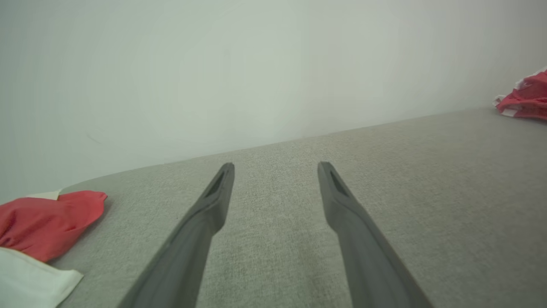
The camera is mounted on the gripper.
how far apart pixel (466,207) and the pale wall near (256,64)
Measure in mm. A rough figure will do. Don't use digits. Three hundred ninety-seven millimetres
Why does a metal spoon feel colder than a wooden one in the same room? Metal conducts heat away from your hand faster than wood does.
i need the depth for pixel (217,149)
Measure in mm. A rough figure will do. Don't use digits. Four hundred eighty-three millimetres
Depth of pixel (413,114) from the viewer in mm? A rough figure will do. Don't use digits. Five hundred thirty-five millimetres
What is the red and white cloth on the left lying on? It is lying on a flat grey surface.
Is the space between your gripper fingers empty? Yes, it's empty.
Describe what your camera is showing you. Two dark gripper fingers reach over a mostly empty grey surface with red and white cloth at the left and right edges and a pale wall behind.
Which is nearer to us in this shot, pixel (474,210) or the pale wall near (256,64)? Pixel (474,210)
